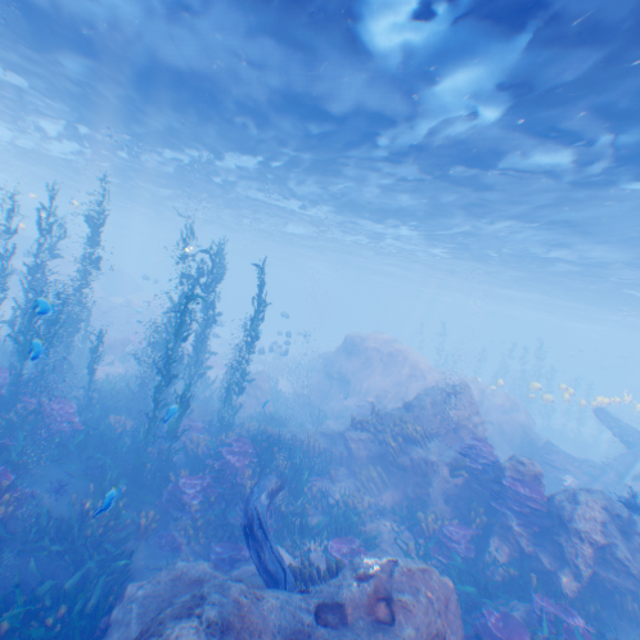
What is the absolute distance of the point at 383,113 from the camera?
12.9m

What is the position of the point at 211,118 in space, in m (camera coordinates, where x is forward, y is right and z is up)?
(16.05, -4.48, 8.29)

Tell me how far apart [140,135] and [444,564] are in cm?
2179

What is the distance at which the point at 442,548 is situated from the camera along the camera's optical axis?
11523 mm

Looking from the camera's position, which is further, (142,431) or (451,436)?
(451,436)

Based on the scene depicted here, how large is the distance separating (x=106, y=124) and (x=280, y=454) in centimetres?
1780

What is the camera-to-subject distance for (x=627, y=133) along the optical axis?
37.4 feet

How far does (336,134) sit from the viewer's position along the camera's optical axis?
49.7 ft

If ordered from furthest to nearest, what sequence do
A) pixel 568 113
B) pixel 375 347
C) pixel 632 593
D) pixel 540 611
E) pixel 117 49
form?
pixel 375 347
pixel 117 49
pixel 568 113
pixel 632 593
pixel 540 611

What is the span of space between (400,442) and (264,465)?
4.45 m

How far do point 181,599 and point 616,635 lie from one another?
30.3 ft

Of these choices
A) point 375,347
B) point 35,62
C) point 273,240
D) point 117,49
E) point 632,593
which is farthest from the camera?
point 273,240

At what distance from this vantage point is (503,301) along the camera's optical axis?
54.6 m

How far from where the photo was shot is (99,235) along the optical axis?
50.0 feet

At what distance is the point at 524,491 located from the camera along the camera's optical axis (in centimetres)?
1090

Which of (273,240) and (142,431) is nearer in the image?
(142,431)

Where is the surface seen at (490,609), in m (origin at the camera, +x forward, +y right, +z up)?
(9.28, 3.50, -5.97)

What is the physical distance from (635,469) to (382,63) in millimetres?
34037

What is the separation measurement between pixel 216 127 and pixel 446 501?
16357mm

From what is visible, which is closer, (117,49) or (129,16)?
(129,16)

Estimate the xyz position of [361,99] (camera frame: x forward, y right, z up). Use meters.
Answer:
(12.32, 1.27, 6.85)

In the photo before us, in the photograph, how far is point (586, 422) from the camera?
5646cm

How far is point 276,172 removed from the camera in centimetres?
2131
